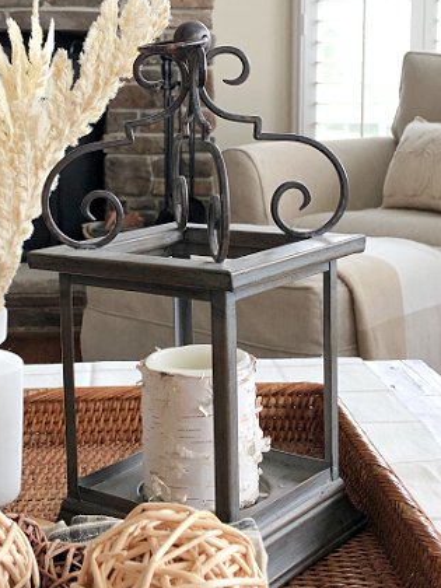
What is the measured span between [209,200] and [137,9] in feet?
0.52

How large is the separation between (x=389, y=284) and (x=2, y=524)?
1.98 m

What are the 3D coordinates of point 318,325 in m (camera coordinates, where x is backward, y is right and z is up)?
(-2.43, 0.21, -0.07)

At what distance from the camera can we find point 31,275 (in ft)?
12.8

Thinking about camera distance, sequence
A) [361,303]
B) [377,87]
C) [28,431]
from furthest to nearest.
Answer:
1. [377,87]
2. [361,303]
3. [28,431]

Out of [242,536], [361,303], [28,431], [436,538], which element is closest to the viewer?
[242,536]

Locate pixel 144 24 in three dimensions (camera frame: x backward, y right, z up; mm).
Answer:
(-865, -58, 208)

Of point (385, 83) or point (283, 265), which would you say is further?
point (385, 83)

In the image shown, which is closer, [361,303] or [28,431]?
[28,431]

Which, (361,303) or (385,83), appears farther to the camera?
(385,83)

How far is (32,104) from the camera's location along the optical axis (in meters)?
0.86

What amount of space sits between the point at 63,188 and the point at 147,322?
1.35 meters

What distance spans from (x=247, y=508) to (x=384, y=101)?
3.61 metres

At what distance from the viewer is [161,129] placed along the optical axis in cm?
407

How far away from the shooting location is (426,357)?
8.88 feet

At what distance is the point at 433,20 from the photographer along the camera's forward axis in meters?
4.29

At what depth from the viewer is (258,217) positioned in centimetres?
296

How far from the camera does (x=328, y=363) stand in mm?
996

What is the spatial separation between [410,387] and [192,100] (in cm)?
59

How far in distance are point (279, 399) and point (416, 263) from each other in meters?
1.53

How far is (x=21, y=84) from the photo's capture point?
2.82ft

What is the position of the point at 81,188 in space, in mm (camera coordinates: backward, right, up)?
(-4008, -494, 377)

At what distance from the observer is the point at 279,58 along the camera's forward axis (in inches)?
170
